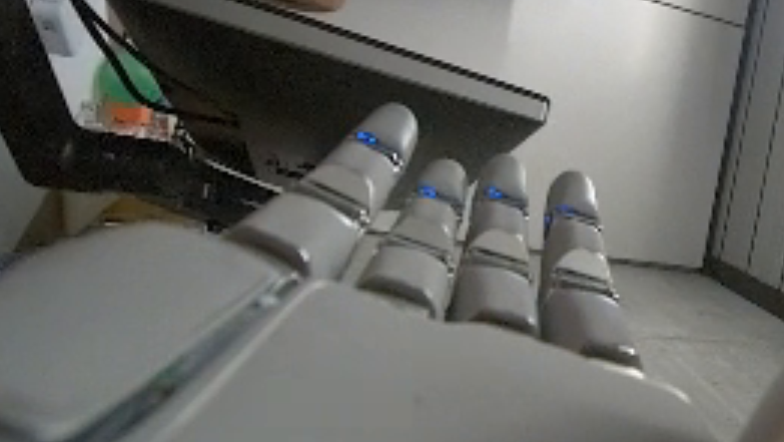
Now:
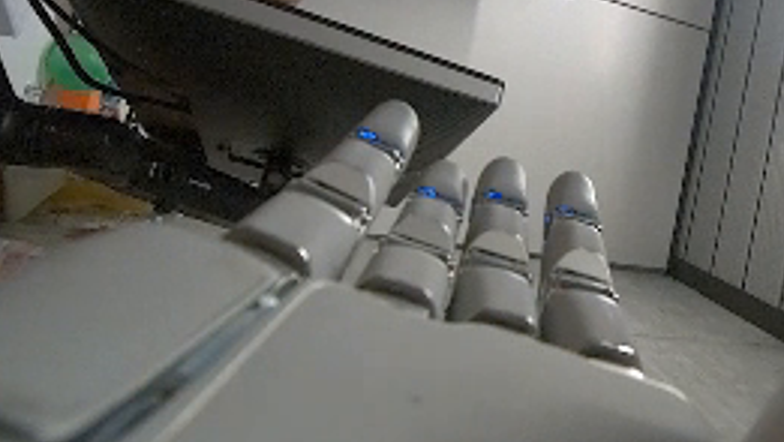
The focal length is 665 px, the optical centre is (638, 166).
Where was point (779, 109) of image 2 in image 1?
out of view
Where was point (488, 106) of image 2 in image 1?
[531, 122]
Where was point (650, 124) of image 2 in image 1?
[684, 123]
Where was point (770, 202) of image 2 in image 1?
out of view
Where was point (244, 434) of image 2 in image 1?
on the gripper
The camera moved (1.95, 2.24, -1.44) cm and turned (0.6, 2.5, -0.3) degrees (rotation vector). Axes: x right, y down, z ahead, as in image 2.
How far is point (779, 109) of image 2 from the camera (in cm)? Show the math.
In image 1: out of view, so can't triangulate
Depth by eye: about 208.5 cm
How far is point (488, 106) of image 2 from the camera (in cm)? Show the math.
In image 1: (531, 122)
Lens distortion: small
Without the rotation = (531, 122) rotated by (-0.6, -2.5, 0.3) degrees = (501, 128)
Shift in y = 128 - 106 = 22 px
Pixels from centre = 128 - 166 = -38 px
Depth = (focal length * move down - pixels from centre * move ahead) / shift = (665 * 2.24 - (-38) * (-1.44)) / 22 = (1489.6 - 54.72) / 22 = 1434.88 / 22 = 65.2 cm
